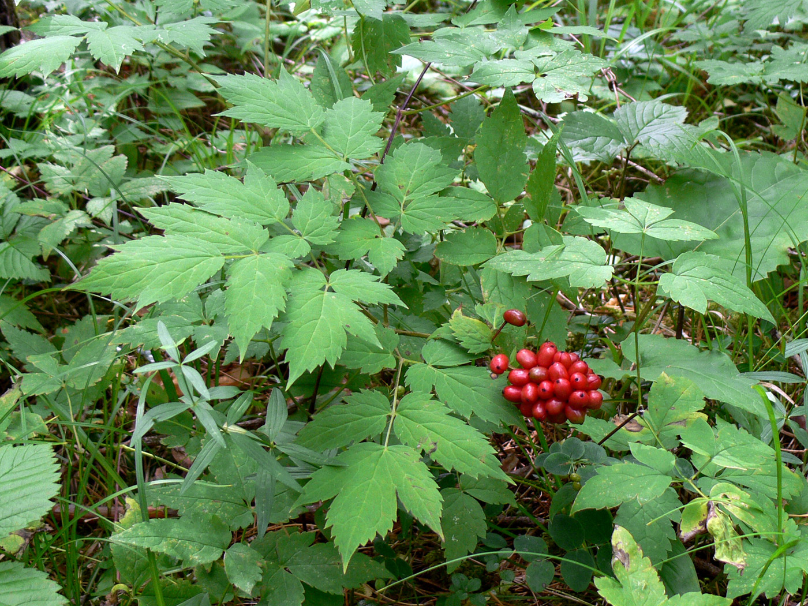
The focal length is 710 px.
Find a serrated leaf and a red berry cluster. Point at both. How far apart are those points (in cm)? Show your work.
Serrated leaf: at (153, 268), depth ≈ 33.3 cm
Red berry cluster: at (550, 384), depth ≈ 35.5 cm
Gap across the image ≈ 19.9 cm
Depth gap = 35.5 − 33.3 = 2.2 cm
Straight-line distance = √(gap across the image² + depth gap²) = √(19.9² + 2.2²) = 20.0 cm
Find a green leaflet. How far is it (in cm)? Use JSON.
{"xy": [374, 494], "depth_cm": 31.5}
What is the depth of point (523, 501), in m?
0.445
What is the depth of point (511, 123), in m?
0.428
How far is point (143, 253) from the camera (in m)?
0.336
